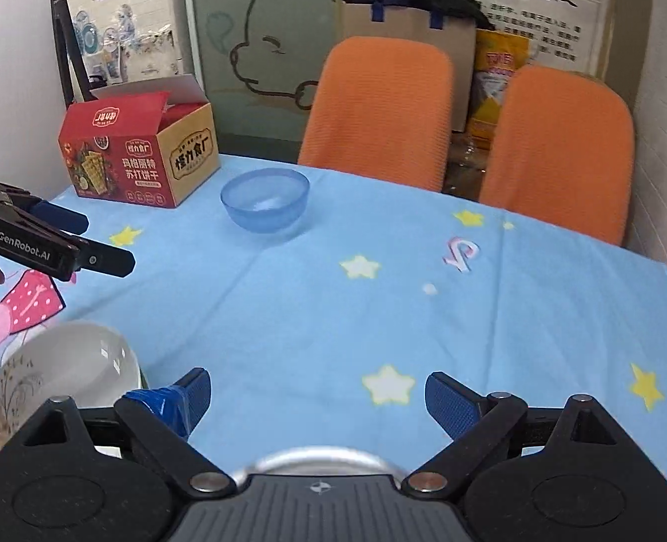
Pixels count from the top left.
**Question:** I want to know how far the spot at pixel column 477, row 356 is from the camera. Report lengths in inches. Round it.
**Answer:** 11 in

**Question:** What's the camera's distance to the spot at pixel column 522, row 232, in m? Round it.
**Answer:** 0.41 m

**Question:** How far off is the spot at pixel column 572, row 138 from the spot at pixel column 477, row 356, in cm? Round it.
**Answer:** 71 cm

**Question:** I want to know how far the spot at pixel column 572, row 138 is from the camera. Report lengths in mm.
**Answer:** 697 mm

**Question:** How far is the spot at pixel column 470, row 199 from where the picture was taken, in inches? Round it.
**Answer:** 42 in

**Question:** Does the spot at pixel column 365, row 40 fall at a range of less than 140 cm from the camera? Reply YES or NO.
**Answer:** YES

